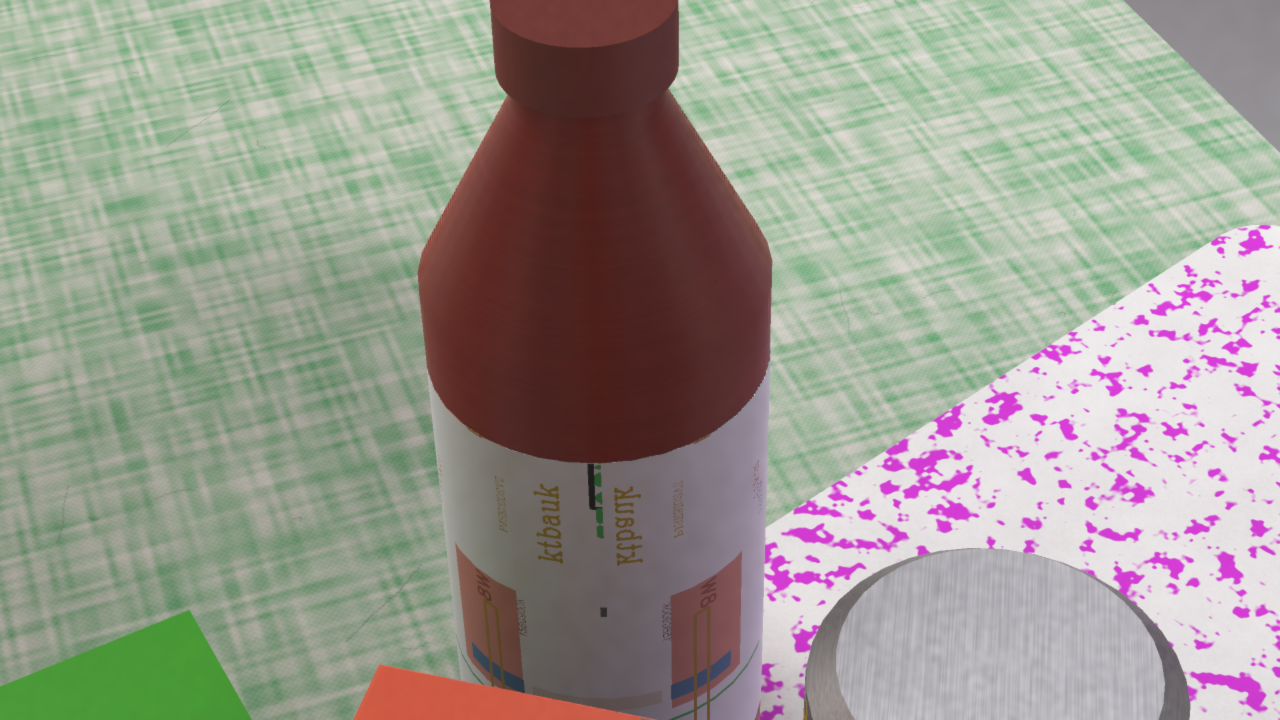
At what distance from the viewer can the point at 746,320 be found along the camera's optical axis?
0.370 m

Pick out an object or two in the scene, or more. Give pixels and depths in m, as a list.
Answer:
- bottle [601, 379]: 0.360 m

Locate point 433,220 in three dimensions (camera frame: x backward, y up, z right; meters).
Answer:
(-0.602, 0.038, -0.057)

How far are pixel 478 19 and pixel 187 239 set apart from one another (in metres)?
0.131

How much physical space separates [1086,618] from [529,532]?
0.373ft

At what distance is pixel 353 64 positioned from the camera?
2.167 ft

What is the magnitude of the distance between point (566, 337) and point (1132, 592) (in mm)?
191

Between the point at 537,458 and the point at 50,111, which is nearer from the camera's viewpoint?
the point at 537,458

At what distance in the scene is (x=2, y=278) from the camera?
1.922 feet

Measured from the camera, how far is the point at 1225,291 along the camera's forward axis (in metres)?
0.572

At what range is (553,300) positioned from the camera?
1.172ft

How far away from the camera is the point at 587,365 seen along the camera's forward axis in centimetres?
35.9

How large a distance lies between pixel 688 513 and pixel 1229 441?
19.6 centimetres

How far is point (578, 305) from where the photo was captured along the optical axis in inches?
14.04

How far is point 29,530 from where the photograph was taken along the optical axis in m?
0.514

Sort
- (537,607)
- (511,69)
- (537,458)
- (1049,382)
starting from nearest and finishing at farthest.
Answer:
(511,69) < (537,458) < (537,607) < (1049,382)

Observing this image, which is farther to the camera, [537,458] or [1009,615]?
[537,458]

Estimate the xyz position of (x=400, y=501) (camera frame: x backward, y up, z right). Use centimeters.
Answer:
(-51.9, -3.4, -5.7)
